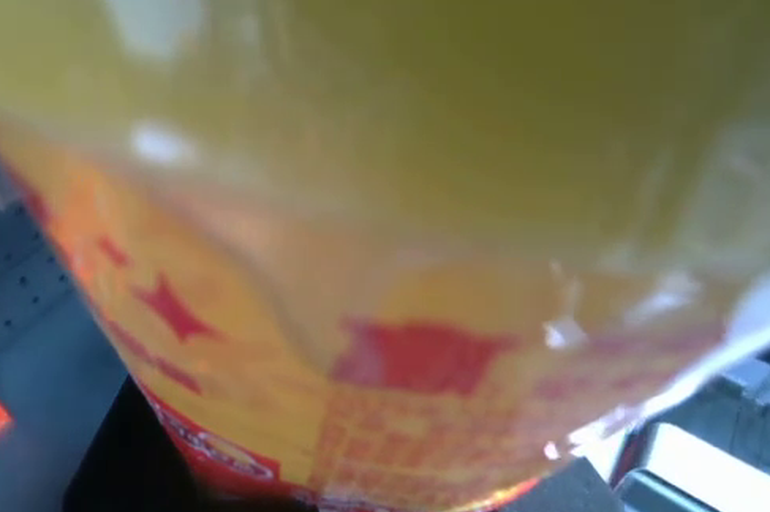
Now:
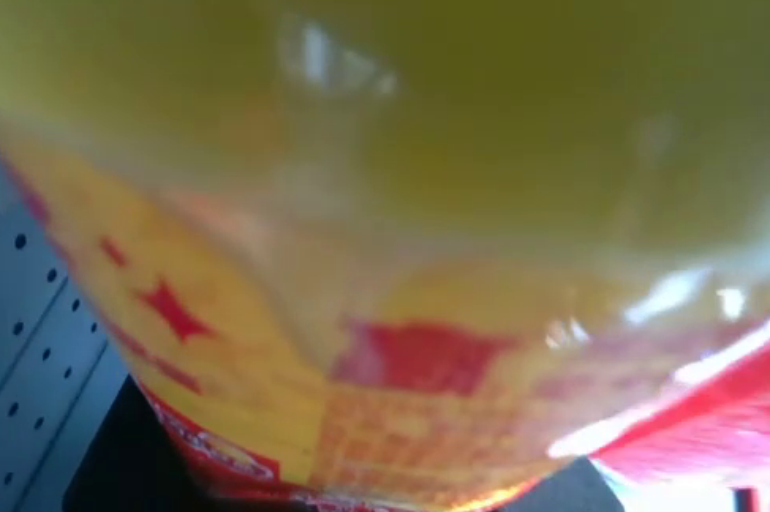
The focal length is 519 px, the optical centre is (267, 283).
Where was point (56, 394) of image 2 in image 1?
[67, 274]
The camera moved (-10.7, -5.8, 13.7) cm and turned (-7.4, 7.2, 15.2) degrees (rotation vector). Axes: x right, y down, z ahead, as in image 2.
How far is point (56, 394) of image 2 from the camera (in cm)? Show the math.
In image 1: (67, 274)
Lens distortion: small
Without the rotation = (67, 274) rotated by (7.4, -7.2, -15.2) degrees = (-17, 270)
Parallax in y = 270 - 394 = -124 px
Pixels from centre = 270 - 283 = -13 px
Depth = (focal length * move down - pixels from centre * move ahead) / parallax = (519 * (-5.8) - (-13) * 13.7) / (-124) = (-3010.2 - (-178.1)) / (-124) = -2832.1 / (-124) = 22.8 cm
